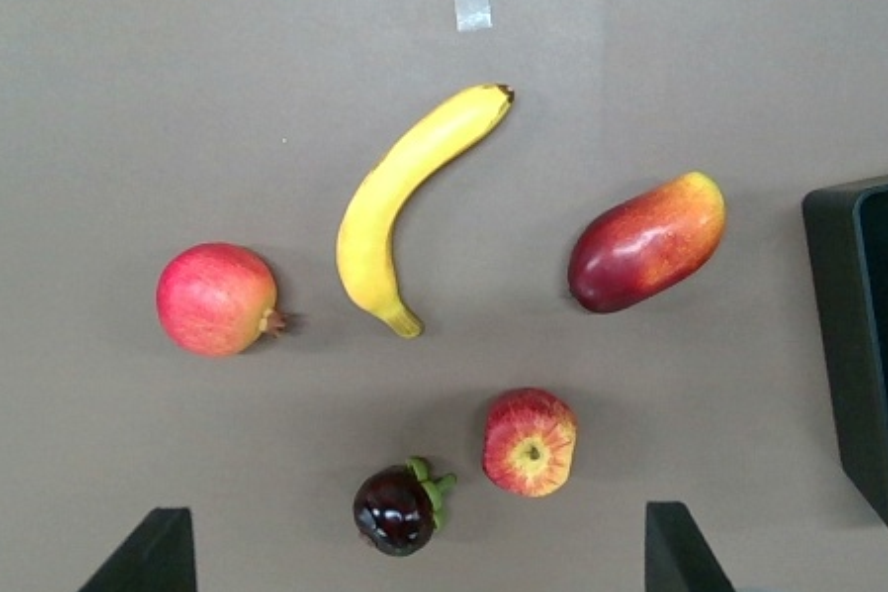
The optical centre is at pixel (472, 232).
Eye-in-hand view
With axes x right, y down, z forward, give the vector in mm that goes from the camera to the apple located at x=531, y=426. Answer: (38, 128, 508)
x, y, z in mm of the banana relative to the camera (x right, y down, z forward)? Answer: (-2, -79, 512)
